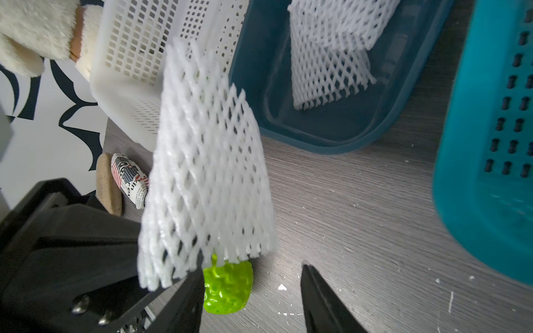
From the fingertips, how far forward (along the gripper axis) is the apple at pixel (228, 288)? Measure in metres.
0.063

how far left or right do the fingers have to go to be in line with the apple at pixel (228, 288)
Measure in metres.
left by 0.033

